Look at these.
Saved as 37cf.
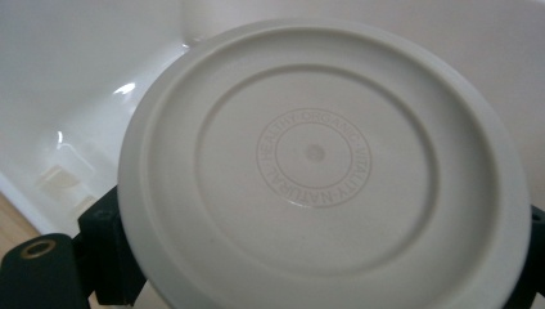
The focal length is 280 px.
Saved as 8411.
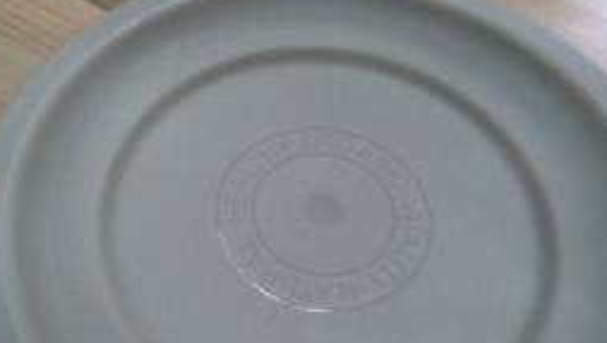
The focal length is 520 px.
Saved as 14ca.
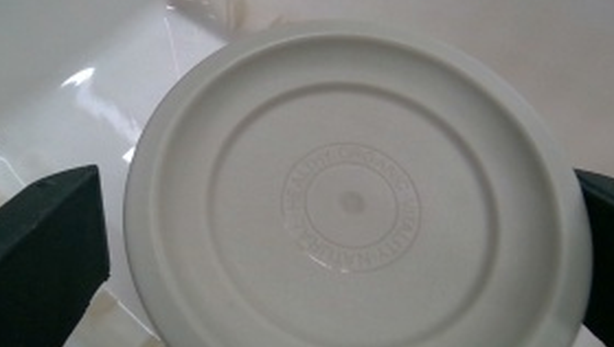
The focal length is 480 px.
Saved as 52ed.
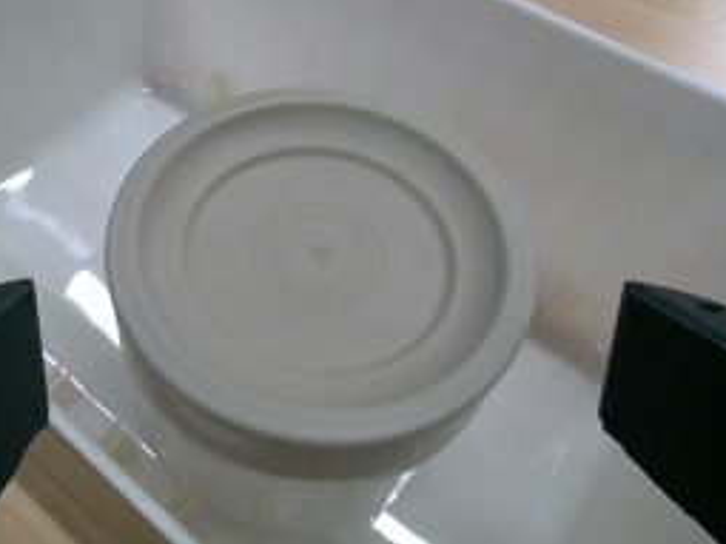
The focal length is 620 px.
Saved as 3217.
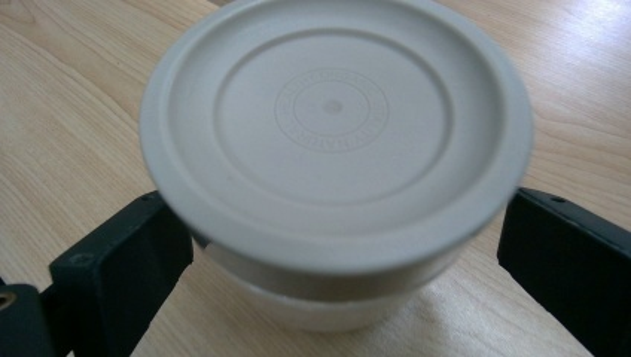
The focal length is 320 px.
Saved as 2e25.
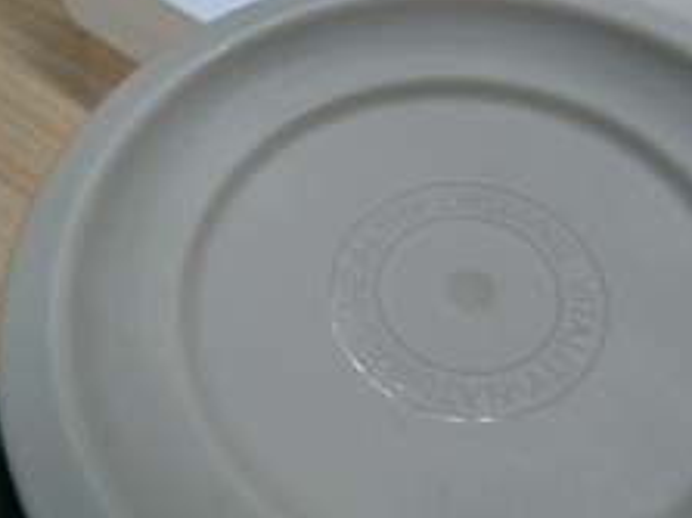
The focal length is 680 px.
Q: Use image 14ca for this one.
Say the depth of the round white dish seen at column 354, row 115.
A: 9.8 centimeters
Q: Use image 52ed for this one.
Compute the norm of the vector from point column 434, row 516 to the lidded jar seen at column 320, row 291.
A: 9.4 centimeters
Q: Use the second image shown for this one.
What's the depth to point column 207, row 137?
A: 8.3 centimeters
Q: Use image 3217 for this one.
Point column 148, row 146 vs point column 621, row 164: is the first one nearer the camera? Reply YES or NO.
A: YES
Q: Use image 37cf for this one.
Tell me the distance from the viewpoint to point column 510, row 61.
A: 10.2 centimeters
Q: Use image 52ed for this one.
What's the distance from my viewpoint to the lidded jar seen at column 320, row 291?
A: 11.7 centimeters
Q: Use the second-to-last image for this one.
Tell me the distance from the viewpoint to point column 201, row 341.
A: 12.1 centimeters
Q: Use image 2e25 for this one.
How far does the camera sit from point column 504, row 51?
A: 9.1 centimeters
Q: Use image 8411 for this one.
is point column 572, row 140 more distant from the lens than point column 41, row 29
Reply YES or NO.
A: NO
